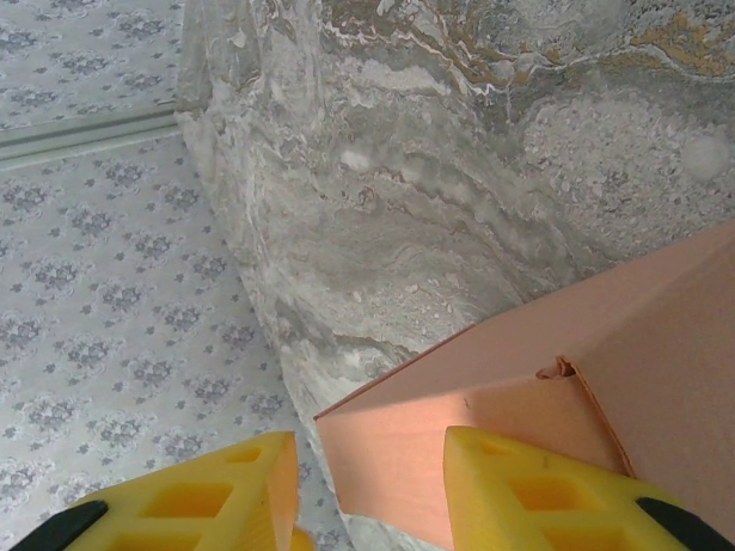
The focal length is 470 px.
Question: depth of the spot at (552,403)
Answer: around 0.076 m

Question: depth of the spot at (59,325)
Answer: around 0.626 m

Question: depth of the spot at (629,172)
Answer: around 0.154 m

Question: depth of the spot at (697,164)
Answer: around 0.136 m

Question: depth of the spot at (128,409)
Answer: around 0.642 m

